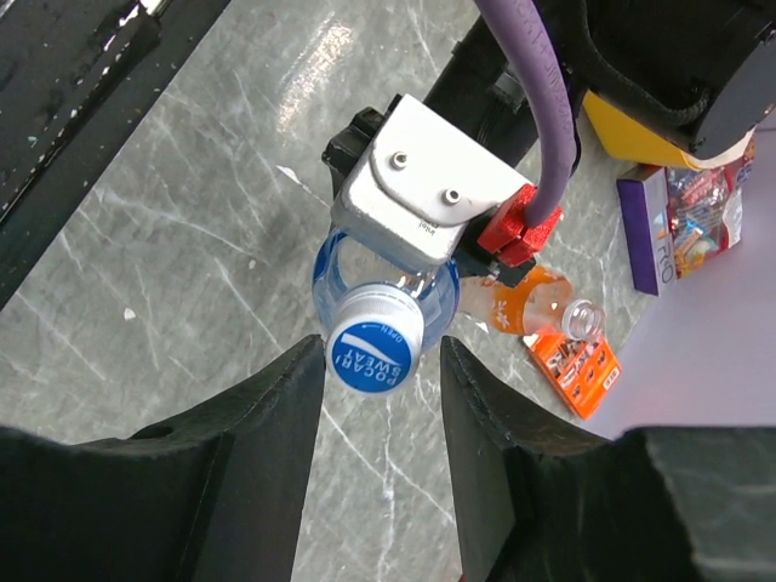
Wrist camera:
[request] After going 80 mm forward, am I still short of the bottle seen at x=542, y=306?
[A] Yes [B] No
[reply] A
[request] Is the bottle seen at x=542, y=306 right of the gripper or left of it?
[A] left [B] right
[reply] B
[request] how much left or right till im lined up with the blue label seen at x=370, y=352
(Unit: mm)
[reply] left: 3 mm
